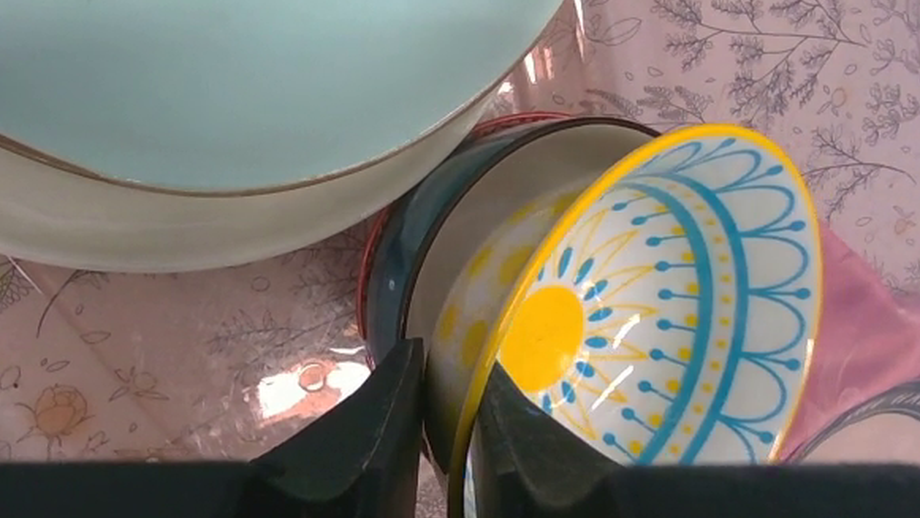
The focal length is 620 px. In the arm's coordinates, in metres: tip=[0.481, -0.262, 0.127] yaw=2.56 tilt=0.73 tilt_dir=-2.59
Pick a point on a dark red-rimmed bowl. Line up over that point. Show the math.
Dark red-rimmed bowl: at (387, 235)
Spot straight below the gripper: (354, 272)
Gap right in the picture: about -0.003 m
Gap up in the picture: about 0.024 m
Picture right, in the arm's axes = (cos(yaw), sin(yaw)) = (cos(2.56), sin(2.56)) = (-0.836, 0.549)
Picture up, in the arm's axes = (-sin(yaw), cos(yaw)) = (-0.549, -0.836)
Move = gap right * picture right + gap up * picture up = -0.003 * (-0.836, 0.549) + 0.024 * (-0.549, -0.836) = (-0.011, -0.022) m
Goal = tip + move = (0.481, -0.262) + (-0.011, -0.022) = (0.470, -0.284) m
Length of the move = sqrt((-0.011)^2 + (-0.022)^2) = 0.025 m
Lined up already (within 0.02 m)? 0.025 >= 0.02, so no
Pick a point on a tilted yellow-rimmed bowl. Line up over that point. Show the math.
Tilted yellow-rimmed bowl: at (669, 308)
Spot straight below the gripper: (354, 272)
Gap right in the picture: about 0.080 m
Gap up in the picture: about 0.001 m
Picture right, in the arm's axes = (cos(yaw), sin(yaw)) = (cos(2.56), sin(2.56)) = (-0.836, 0.549)
Picture up, in the arm's axes = (-sin(yaw), cos(yaw)) = (-0.549, -0.836)
Move = gap right * picture right + gap up * picture up = 0.080 * (-0.836, 0.549) + 0.001 * (-0.549, -0.836) = (-0.067, 0.043) m
Goal = tip + move = (0.481, -0.262) + (-0.067, 0.043) = (0.414, -0.219) m
Length of the move = sqrt((-0.067)^2 + 0.043^2) = 0.080 m
Lined up already (within 0.02 m)? 0.080 >= 0.02, so no
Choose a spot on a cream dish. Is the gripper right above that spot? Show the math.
Cream dish: at (100, 220)
Spot straight below the gripper: (354, 272)
Gap right in the picture: about -0.076 m
Gap up in the picture: about 0.032 m
Picture right, in the arm's axes = (cos(yaw), sin(yaw)) = (cos(2.56), sin(2.56)) = (-0.836, 0.549)
Picture up, in the arm's axes = (-sin(yaw), cos(yaw)) = (-0.549, -0.836)
Move = gap right * picture right + gap up * picture up = -0.076 * (-0.836, 0.549) + 0.032 * (-0.549, -0.836) = (0.046, -0.068) m
Goal = tip + move = (0.481, -0.262) + (0.046, -0.068) = (0.527, -0.330) m
Length of the move = sqrt(0.046^2 + (-0.068)^2) = 0.082 m
Lined up (within 0.02 m)? 0.082 >= 0.02, so no
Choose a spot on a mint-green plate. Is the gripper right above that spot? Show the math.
Mint-green plate: at (258, 24)
Spot straight below the gripper: (354, 272)
Gap right in the picture: about -0.037 m
Gap up in the picture: about 0.076 m
Picture right, in the arm's axes = (cos(yaw), sin(yaw)) = (cos(2.56), sin(2.56)) = (-0.836, 0.549)
Picture up, in the arm's axes = (-sin(yaw), cos(yaw)) = (-0.549, -0.836)
Move = gap right * picture right + gap up * picture up = -0.037 * (-0.836, 0.549) + 0.076 * (-0.549, -0.836) = (-0.011, -0.084) m
Goal = tip + move = (0.481, -0.262) + (-0.011, -0.084) = (0.470, -0.346) m
Length of the move = sqrt((-0.011)^2 + (-0.084)^2) = 0.085 m
Lined up (within 0.02 m)? 0.085 >= 0.02, so no
